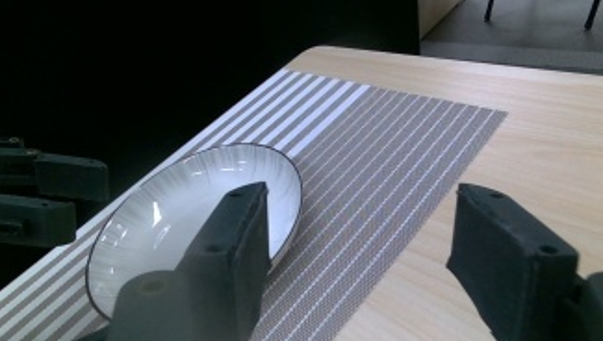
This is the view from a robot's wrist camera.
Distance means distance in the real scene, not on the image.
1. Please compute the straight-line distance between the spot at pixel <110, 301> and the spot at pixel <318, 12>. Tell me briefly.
About 147.7 cm, straight-line.
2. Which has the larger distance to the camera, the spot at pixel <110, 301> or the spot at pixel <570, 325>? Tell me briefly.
the spot at pixel <110, 301>
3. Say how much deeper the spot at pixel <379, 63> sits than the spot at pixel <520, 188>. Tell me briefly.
Around 19.4 cm deeper.
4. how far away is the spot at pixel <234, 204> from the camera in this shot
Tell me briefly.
Around 9.5 cm.
